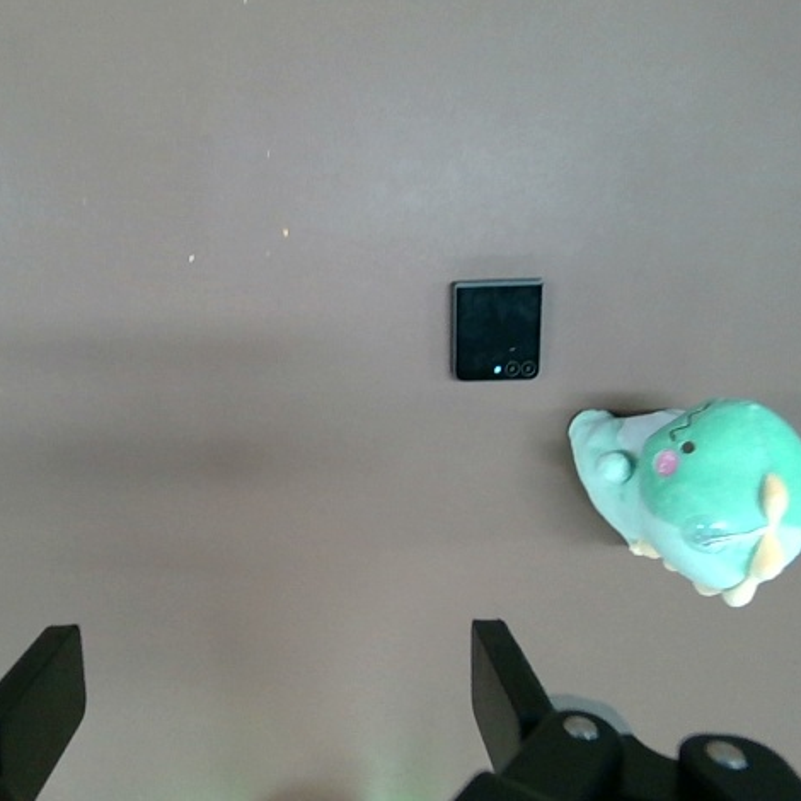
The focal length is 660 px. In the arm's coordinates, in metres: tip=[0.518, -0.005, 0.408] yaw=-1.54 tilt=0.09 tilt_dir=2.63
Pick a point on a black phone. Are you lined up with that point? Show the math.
Black phone: at (496, 314)
Spot straight below the gripper: (326, 370)
Error right in the image ≈ 0.141 m
Error up in the image ≈ 0.048 m
Image right, in the arm's axes = (cos(yaw), sin(yaw)) = (cos(-1.54), sin(-1.54)) = (0.031, -1.000)
Image up, in the arm's axes = (-sin(yaw), cos(yaw)) = (1.000, 0.031)
Move = error right × image right + error up × image up = 0.141 × (0.031, -1.000) + 0.048 × (1.000, 0.031) = (0.052, -0.140) m
Goal = tip + move = (0.518, -0.005) + (0.052, -0.140) = (0.570, -0.145) m
Length of the move = √(0.052² + (-0.140)²) = 0.149 m
Lined up (within 0.02 m)? 0.149 ≥ 0.02, so no
